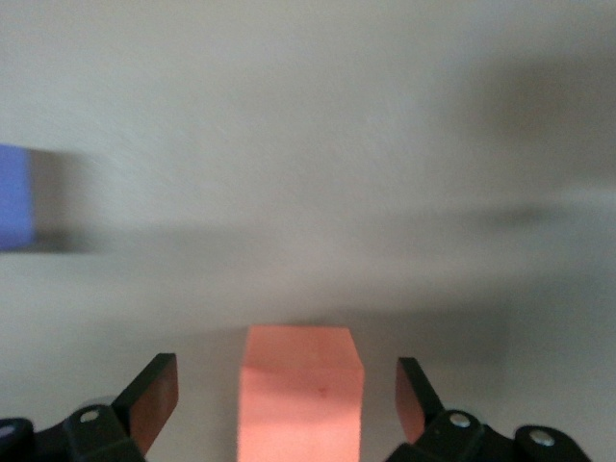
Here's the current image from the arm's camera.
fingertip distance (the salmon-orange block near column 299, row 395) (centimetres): 2
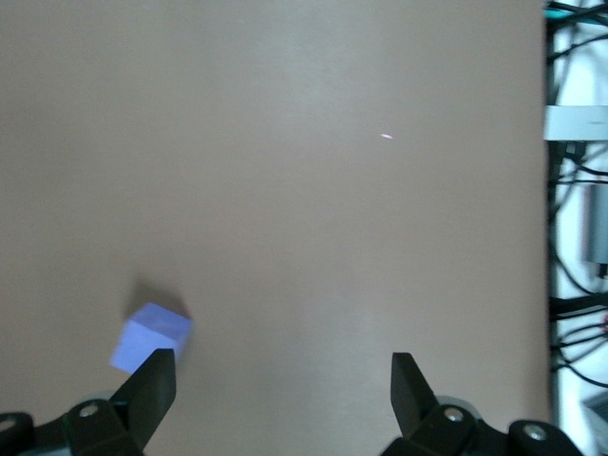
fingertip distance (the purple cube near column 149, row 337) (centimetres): 30
